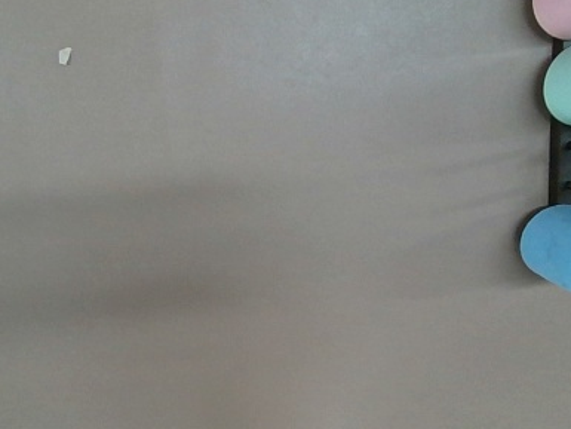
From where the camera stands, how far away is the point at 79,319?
624 millimetres

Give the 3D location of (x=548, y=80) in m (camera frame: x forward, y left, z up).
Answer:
(0.578, -0.253, 0.128)

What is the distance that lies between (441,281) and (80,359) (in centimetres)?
41.4

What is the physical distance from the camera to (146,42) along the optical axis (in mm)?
564

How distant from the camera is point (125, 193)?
23.45 inches

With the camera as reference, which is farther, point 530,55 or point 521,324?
point 521,324

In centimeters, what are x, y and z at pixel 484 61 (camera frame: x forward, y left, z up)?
(58.4, -19.4, 14.9)

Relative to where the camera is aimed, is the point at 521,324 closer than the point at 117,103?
No

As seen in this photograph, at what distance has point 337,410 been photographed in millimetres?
662

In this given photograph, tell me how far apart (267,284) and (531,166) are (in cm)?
30.1

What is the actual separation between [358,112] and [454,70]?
0.333 feet

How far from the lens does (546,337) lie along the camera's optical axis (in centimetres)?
65.1

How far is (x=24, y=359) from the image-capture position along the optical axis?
0.632 metres

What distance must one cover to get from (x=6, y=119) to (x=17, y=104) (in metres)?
0.019

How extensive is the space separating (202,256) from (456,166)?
0.921 feet

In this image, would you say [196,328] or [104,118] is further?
[196,328]

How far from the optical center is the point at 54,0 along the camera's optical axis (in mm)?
552

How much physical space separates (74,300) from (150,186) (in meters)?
0.157

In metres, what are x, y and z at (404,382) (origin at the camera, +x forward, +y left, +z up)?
(0.657, -0.136, -0.194)

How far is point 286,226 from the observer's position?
2.006 ft

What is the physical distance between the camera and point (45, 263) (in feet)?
1.995
